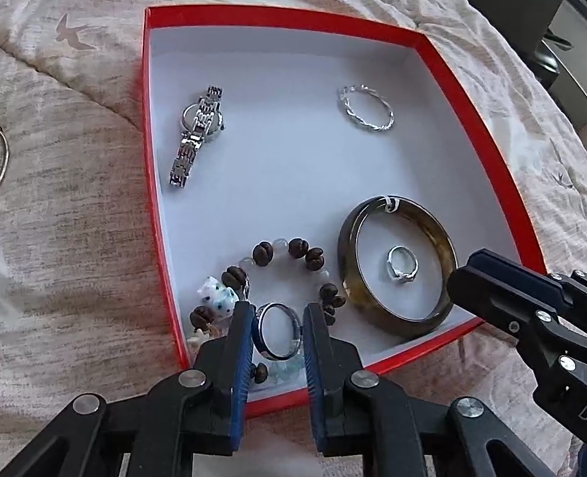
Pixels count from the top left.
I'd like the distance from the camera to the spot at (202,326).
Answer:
Seen from the camera, the spot at (202,326) lies at a depth of 13.3 cm.
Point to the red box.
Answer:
(286,14)
